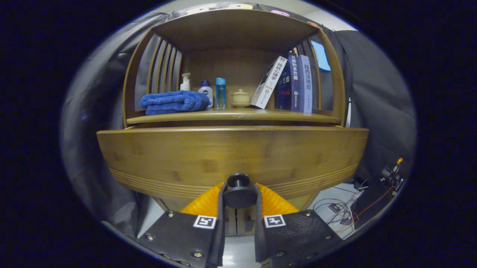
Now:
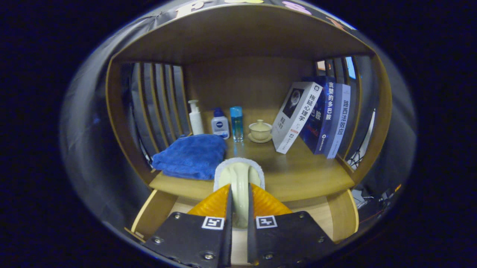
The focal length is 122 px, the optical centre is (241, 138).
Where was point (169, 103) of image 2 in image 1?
[168, 71]
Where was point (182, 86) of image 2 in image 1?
[179, 66]
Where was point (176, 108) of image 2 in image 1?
[171, 79]
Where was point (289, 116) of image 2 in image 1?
[264, 82]
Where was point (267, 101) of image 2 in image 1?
[246, 80]
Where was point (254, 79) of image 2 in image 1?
[237, 64]
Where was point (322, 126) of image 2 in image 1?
[292, 84]
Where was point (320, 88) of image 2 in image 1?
[285, 59]
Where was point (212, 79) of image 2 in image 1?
[204, 63]
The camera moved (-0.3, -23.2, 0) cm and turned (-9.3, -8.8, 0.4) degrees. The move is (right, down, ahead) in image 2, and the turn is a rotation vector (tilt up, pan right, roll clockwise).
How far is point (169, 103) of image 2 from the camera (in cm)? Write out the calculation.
Match in image 1: (168, 71)
Lens distortion: too large to triangulate
Depth ≈ 34.2 cm
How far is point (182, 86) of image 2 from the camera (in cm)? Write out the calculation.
Match in image 1: (179, 66)
Lens distortion: too large to triangulate
Depth ≈ 40.5 cm
